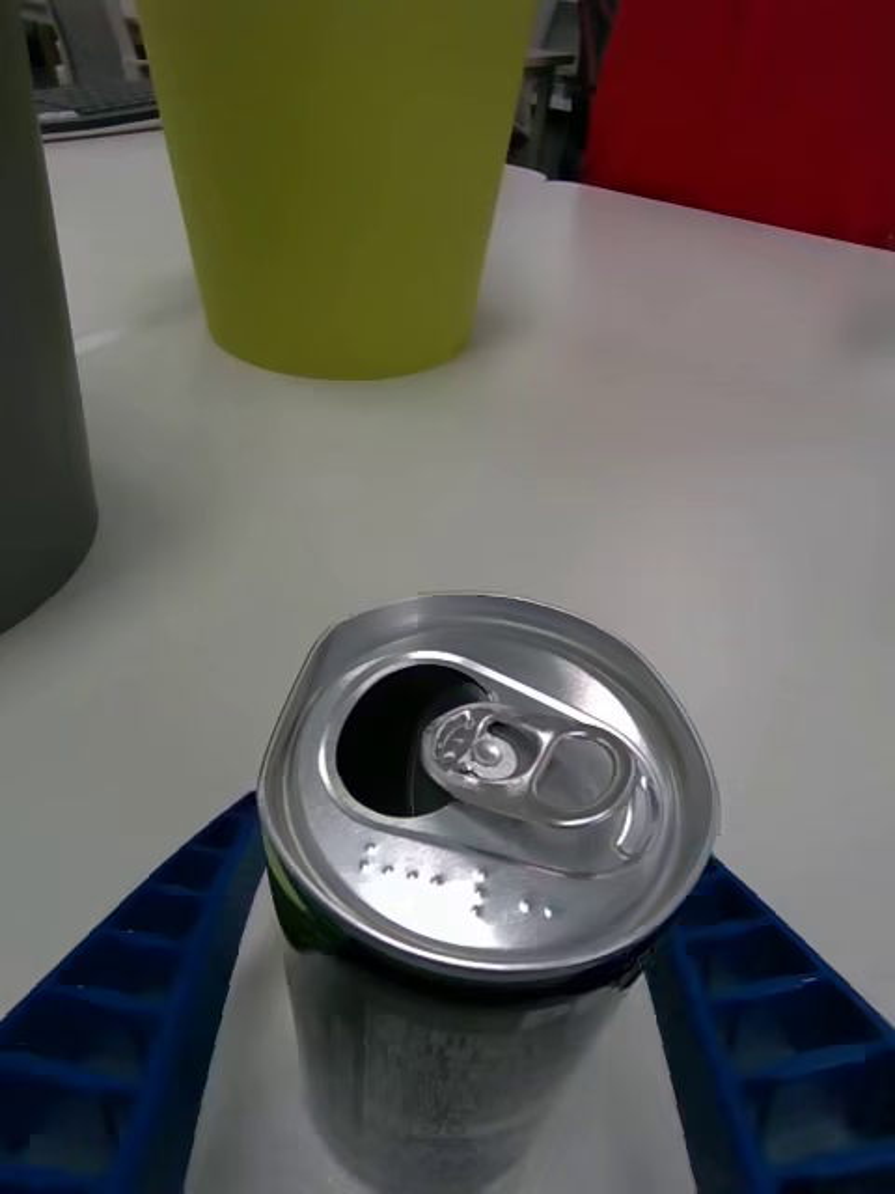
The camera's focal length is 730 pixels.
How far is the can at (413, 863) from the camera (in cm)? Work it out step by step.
Real size ≈ 4.6 cm
Edge pixels: (262, 770), (623, 992)
Apparent size = √((623 - 262)² + (992 - 770)²) = 424 px
Distance from the camera = focal length · real size / apparent size = 730 · 4.6 / 424 = 7.9 cm
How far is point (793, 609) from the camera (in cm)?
27.3
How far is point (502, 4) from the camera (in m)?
0.297
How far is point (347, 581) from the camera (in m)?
0.265
